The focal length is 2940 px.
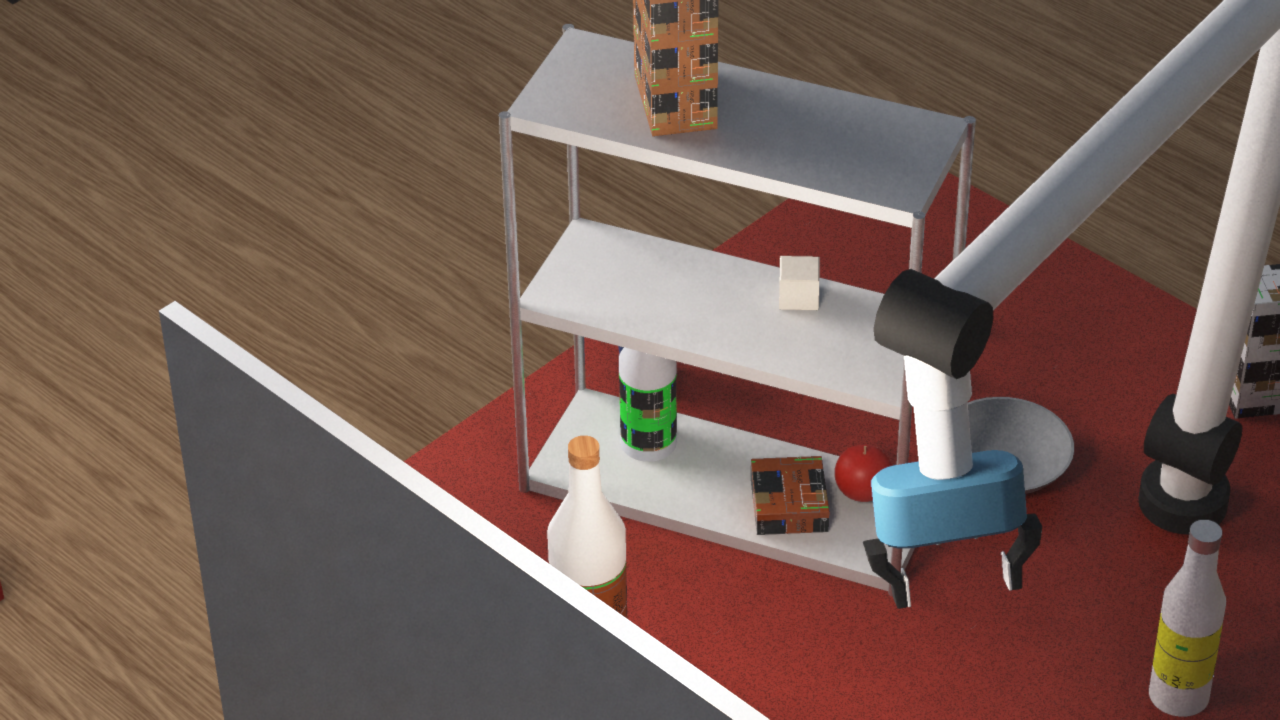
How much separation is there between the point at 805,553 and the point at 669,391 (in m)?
0.226

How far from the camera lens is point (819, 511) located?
3.074m

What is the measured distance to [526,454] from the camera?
3.133 metres

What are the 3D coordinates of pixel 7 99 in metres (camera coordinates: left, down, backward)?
(1.129, -0.465, -5.254)

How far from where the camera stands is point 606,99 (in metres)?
2.852

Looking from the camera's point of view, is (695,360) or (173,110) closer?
(695,360)

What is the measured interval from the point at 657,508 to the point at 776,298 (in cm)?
27.9

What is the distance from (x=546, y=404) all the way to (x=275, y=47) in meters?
2.251

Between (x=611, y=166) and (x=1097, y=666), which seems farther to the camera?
(x=611, y=166)

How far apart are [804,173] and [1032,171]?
93.17 inches

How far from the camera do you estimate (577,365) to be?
3239 mm

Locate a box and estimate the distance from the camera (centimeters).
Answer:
(789, 495), 309.2 centimeters

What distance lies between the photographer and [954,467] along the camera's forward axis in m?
2.574

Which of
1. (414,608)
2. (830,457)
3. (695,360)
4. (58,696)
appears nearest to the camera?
(414,608)

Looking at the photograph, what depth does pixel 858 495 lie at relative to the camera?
3.100 meters

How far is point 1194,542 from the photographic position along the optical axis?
2.787 metres

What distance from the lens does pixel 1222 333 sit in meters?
2.974

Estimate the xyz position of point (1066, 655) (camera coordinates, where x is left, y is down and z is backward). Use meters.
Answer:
(-0.432, 0.299, -2.984)
